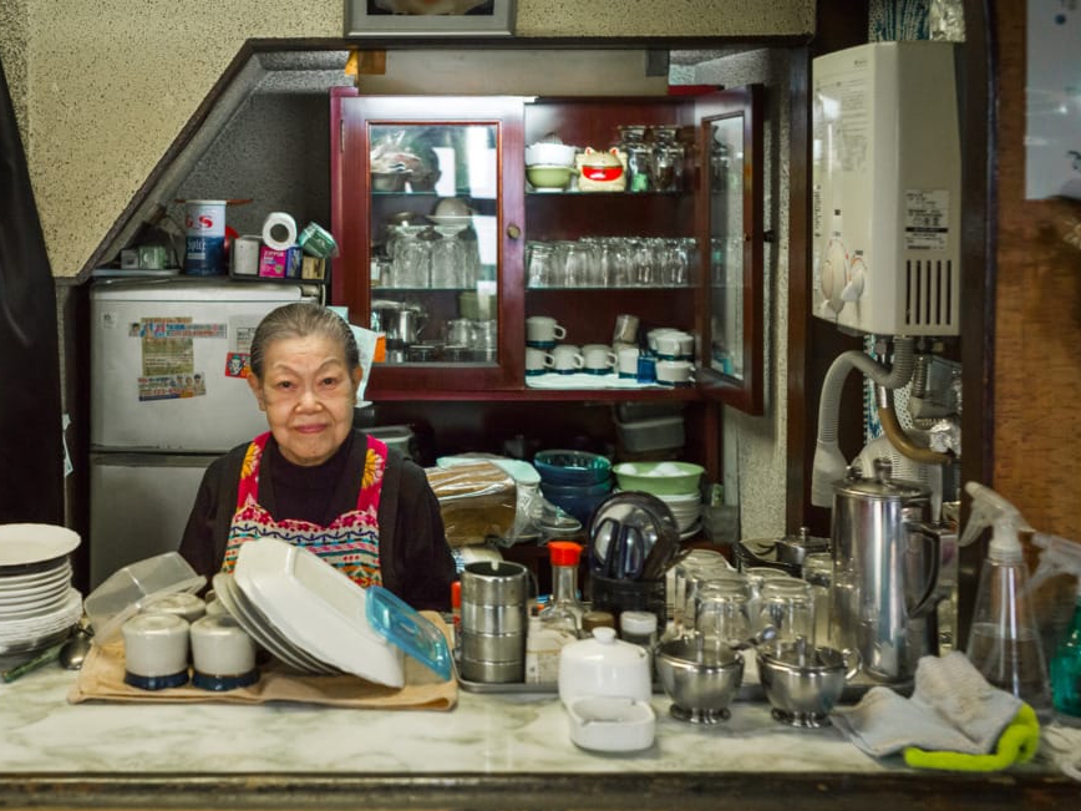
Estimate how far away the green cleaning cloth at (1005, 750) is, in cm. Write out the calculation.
Endpoints: (909, 767), (1038, 718)
True size ≈ 18.2 cm
Apparent size = √((1038 - 909)² + (767 - 718)²) = 138 px
Focal length ≈ 1370 px
Distance = focal length × true size / apparent size = 1370 × 18.2 / 138 = 180.7 cm
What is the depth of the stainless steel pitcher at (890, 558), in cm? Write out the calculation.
Endpoints: (874, 463), (914, 670)
True size ≈ 32.6 cm
Apparent size = √((914 - 874)² + (670 - 463)²) = 211 px
Distance = focal length × true size / apparent size = 1370 × 32.6 / 211 = 211.7 cm
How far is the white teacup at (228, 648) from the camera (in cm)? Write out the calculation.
Endpoints: (223, 615), (223, 691)
True size ≈ 11.6 cm
Apparent size = 691 - 615 = 76 px
Distance = focal length × true size / apparent size = 1370 × 11.6 / 76 = 209.1 cm
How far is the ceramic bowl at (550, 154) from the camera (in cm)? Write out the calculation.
Endpoints: (525, 153), (575, 154)
True size ≈ 18.3 cm
Apparent size = √((575 - 525)² + (154 - 153)²) = 50 px
Distance = focal length × true size / apparent size = 1370 × 18.3 / 50 = 501.4 cm
